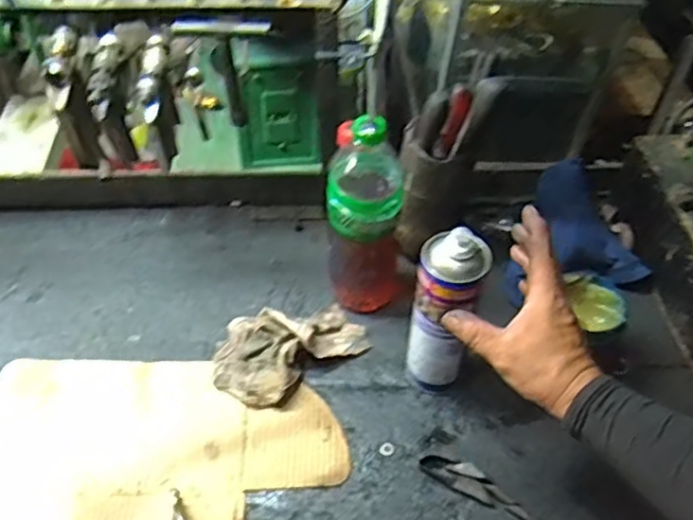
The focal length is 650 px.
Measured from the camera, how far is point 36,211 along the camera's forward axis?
0.92 metres

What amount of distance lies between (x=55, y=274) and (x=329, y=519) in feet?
1.54

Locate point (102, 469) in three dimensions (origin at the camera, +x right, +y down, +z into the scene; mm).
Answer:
(-245, 211, 669)

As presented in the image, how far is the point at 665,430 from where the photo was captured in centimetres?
48.9

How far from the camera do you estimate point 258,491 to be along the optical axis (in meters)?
0.67

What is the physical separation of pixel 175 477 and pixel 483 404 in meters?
0.34

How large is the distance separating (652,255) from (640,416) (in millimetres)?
414

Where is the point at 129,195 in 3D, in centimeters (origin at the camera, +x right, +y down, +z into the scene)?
(-30.5, -9.0, 92.9)

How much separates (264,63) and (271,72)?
2.9 cm

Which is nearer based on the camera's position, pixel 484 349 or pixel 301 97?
pixel 484 349

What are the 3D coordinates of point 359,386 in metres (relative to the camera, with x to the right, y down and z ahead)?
(0.015, 0.145, 0.749)

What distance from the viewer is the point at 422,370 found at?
28.23 inches

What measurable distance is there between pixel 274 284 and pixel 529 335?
1.266 feet

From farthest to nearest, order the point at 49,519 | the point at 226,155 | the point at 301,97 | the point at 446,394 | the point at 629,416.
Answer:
the point at 226,155 > the point at 301,97 > the point at 446,394 > the point at 49,519 > the point at 629,416

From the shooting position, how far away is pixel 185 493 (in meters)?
0.66

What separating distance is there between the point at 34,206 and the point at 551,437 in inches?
29.29

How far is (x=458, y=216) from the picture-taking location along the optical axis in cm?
88.7

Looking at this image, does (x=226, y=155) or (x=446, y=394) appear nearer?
(x=446, y=394)

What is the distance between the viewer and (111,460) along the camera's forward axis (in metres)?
0.67

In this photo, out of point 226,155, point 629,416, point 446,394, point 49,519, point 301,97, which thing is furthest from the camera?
point 226,155

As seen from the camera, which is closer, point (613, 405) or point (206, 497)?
point (613, 405)

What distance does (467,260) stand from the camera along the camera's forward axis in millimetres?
601

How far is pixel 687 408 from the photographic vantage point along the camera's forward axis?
29.26 inches
